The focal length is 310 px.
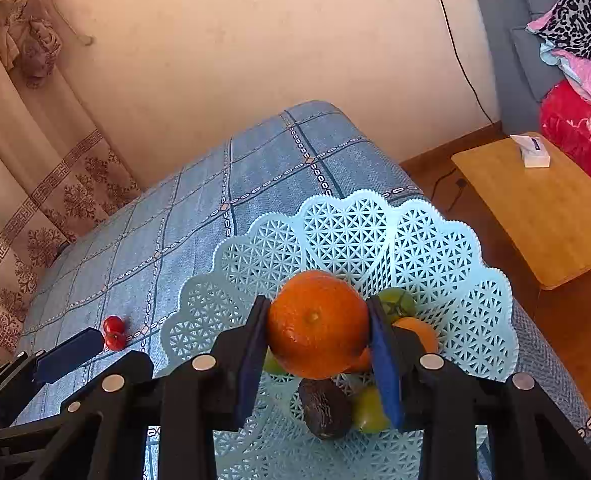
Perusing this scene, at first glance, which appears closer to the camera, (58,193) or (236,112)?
(58,193)

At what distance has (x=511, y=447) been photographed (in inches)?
1.82

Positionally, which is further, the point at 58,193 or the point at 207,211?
the point at 58,193

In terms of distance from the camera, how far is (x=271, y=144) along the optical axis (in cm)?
46.4

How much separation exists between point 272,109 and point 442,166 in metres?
0.807

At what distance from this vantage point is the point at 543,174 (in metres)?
0.704

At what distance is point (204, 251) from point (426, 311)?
0.876 feet

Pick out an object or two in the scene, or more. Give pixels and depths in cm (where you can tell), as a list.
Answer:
- low wooden table (544, 204): 64.5 cm
- pale blue lattice basket (348, 229): 23.7 cm
- dark avocado (326, 407): 14.5 cm
- curtain (17, 98)

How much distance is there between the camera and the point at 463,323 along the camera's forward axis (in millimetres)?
157

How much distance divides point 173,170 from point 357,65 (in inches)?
34.90

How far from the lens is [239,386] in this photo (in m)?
0.076

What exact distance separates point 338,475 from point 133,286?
1.233 ft

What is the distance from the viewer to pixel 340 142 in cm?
39.1

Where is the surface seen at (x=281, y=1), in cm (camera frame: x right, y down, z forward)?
(-6.7, -86.1, 87.9)

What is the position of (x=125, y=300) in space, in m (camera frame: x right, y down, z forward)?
(-0.238, 0.087, 0.383)

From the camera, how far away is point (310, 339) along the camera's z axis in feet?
0.325

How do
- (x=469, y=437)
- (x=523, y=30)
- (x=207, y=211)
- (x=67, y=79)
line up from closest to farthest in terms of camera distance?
(x=469, y=437) → (x=207, y=211) → (x=523, y=30) → (x=67, y=79)

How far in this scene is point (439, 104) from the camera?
1194mm
